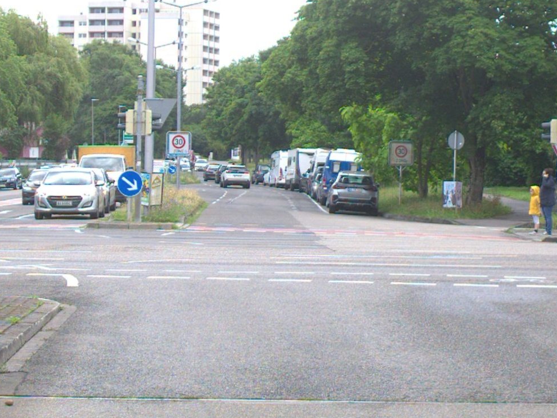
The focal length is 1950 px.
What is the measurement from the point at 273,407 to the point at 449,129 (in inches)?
2207

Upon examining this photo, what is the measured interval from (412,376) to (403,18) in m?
52.6

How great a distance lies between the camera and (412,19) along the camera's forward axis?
2568 inches

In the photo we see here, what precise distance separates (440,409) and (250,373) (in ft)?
6.14

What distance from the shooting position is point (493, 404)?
13.2 meters

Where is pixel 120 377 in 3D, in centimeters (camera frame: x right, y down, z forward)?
(-113, 120, 1386)

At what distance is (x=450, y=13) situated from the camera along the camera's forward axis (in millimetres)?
64419

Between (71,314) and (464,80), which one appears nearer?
(71,314)

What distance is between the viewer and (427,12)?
65.0 m

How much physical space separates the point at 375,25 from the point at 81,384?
57.2 m

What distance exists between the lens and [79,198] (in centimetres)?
5395

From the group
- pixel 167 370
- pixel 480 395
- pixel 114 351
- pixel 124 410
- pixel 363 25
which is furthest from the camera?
pixel 363 25

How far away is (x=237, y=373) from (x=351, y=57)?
2105 inches

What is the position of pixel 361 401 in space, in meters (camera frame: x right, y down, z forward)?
(0.56, 1.28, 13.15)

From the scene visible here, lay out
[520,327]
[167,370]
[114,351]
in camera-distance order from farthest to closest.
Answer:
[520,327]
[114,351]
[167,370]

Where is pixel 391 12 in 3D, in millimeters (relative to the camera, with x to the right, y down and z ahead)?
(3852, -6659, 66514)

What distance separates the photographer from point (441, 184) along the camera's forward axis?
3137 inches

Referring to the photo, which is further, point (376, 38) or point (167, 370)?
point (376, 38)

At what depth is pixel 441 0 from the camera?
64560 mm

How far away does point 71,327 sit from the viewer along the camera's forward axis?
17.0 m

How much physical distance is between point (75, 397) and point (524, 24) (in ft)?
173

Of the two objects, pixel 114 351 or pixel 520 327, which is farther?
pixel 520 327

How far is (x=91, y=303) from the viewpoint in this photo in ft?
63.2
